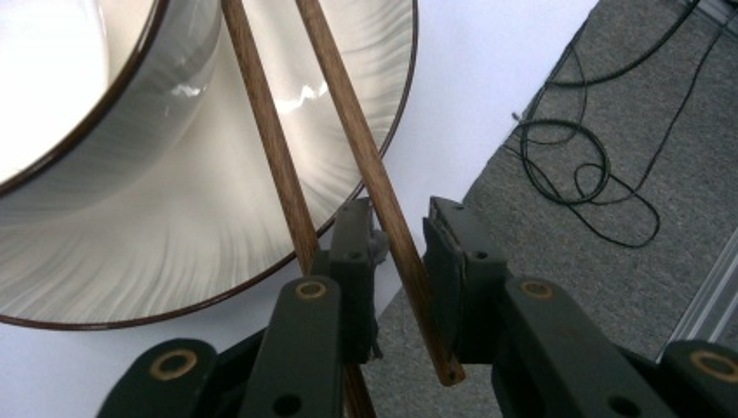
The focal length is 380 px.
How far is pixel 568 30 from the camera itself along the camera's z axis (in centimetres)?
15.4

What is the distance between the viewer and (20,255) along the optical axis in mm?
115

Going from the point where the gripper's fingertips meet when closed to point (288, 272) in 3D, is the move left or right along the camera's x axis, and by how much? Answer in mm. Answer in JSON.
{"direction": "left", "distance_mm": 38}

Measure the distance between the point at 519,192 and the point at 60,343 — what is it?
0.808m

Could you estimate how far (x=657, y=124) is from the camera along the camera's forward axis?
2.744ft

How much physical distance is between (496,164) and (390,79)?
742 millimetres

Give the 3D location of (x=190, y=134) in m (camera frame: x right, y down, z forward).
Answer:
(-0.061, -0.025, 0.130)

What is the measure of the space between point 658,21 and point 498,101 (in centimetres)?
99.9

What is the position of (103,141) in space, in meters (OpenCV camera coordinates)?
(-0.052, -0.013, 0.073)

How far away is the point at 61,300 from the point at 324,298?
9.3 centimetres

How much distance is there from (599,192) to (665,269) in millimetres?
222

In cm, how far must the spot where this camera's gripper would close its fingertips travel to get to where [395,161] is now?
4.1

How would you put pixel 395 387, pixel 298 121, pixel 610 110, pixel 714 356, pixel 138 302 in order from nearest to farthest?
1. pixel 714 356
2. pixel 138 302
3. pixel 298 121
4. pixel 395 387
5. pixel 610 110

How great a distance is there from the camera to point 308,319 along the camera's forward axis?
0.061 meters

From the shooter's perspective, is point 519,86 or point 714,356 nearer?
point 714,356

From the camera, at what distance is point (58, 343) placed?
13.2 cm

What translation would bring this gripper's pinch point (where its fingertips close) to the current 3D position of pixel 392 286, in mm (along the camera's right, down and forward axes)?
(0, 21, 24)

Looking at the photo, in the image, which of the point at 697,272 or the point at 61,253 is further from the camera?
the point at 697,272

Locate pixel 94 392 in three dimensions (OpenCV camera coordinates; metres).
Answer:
(-0.096, 0.065, 0.132)

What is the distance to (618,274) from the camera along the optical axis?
812 mm

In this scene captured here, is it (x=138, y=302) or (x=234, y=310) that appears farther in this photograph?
(x=234, y=310)

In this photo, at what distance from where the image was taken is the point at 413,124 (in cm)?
14.7

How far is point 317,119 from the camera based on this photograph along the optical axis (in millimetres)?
131

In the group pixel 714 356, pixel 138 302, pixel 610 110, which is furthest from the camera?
pixel 610 110

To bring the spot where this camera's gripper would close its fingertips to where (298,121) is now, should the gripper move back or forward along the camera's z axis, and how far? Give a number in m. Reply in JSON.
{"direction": "forward", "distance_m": 0.020}

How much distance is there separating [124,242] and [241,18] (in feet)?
0.268

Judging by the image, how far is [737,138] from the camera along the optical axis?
0.846 m
